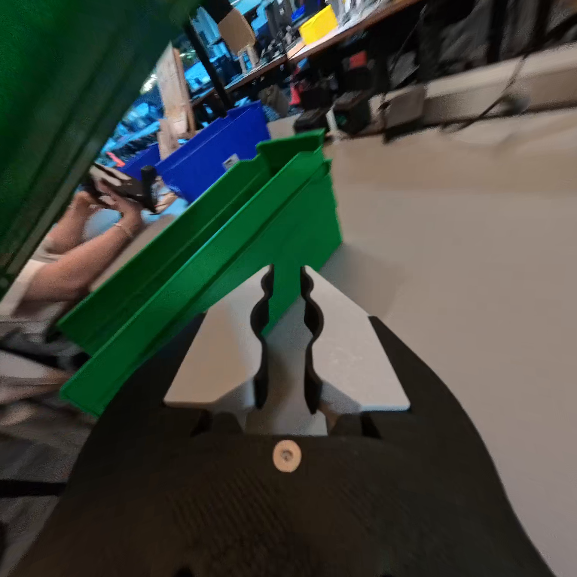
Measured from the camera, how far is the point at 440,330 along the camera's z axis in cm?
19.7

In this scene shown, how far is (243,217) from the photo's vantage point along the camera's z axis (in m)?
0.197

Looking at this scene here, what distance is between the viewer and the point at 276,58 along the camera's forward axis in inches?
71.05

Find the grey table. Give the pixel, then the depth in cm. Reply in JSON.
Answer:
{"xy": [453, 249], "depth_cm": 23.6}

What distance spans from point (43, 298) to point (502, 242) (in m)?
0.859

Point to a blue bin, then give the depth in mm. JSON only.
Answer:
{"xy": [212, 156], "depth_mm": 581}

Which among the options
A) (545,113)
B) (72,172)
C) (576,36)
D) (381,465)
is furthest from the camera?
(576,36)

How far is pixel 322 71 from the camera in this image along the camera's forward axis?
1.783m

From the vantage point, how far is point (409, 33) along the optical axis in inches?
52.31

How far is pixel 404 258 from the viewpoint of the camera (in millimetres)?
255

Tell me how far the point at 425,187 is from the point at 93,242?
28.38 inches

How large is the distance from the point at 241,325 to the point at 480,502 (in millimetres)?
74

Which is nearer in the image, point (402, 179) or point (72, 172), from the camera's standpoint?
point (72, 172)

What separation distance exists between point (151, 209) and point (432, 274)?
0.682 meters

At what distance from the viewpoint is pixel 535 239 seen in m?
0.207

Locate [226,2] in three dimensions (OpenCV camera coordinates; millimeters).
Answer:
(-462, -2120, 1795)

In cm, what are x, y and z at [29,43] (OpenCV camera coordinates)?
(-8.6, -8.2, 8.1)

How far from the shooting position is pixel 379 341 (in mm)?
82

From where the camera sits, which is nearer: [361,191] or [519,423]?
[519,423]
